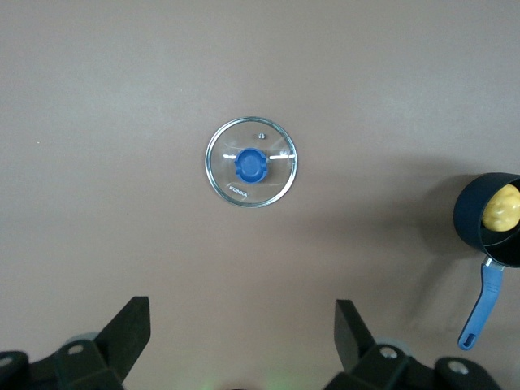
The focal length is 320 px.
Side to side, the width of the lid is about 7 in.
The range from the camera to the pot is 23 in.
Taking depth into account, the pot at (470, 220) and the potato at (501, 207) are 2 in apart.
